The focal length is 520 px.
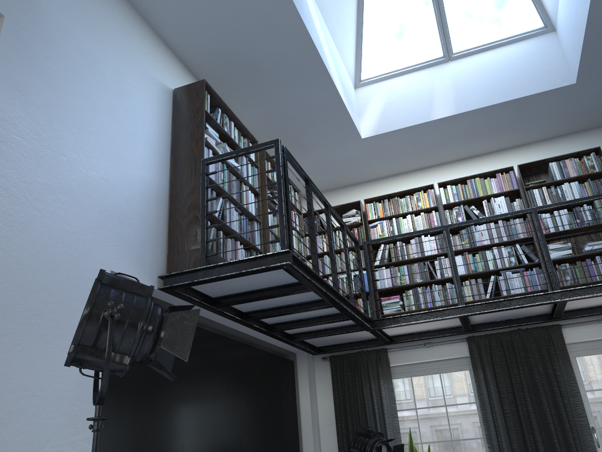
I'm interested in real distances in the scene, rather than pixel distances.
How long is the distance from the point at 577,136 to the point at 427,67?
1943mm

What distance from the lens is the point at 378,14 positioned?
565 centimetres

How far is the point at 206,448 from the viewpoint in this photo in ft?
12.5

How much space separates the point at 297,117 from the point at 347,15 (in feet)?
3.92

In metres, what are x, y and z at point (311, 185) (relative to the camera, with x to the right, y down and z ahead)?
(0.08, -0.16, 4.15)

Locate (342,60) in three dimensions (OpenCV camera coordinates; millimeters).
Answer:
(455, -1582, 5721)

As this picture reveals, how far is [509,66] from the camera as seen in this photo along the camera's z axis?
18.3 ft

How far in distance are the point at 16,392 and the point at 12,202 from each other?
87 centimetres

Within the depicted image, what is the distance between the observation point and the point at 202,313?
13.4 feet

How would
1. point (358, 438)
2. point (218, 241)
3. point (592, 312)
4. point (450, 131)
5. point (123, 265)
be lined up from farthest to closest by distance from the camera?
1. point (450, 131)
2. point (592, 312)
3. point (358, 438)
4. point (218, 241)
5. point (123, 265)

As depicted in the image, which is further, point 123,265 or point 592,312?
point 592,312

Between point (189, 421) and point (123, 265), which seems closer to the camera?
point (123, 265)

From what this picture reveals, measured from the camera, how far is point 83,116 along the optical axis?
313cm

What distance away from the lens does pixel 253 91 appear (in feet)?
16.3

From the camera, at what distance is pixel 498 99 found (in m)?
5.47

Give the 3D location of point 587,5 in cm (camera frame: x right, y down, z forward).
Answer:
(239, -166, 435)

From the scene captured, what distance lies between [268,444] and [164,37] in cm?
371

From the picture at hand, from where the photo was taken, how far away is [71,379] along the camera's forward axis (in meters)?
2.60

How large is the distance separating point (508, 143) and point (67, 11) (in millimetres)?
4945

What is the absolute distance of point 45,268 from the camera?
2598 mm

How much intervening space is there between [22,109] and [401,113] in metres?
4.08

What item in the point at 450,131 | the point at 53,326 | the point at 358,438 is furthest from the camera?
the point at 450,131
